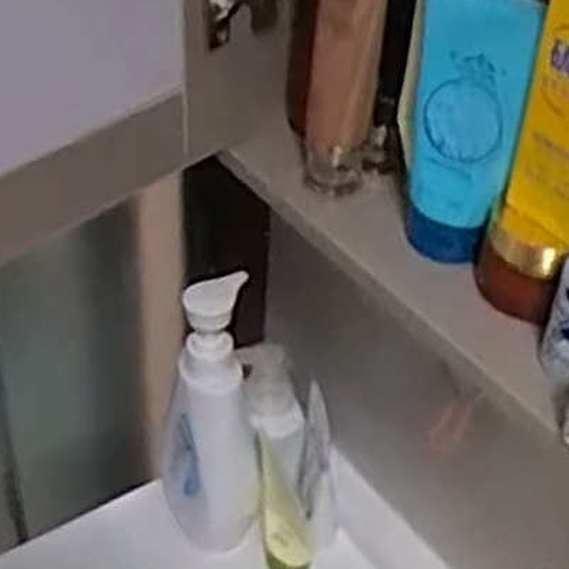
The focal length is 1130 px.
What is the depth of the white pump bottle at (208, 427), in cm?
91.8
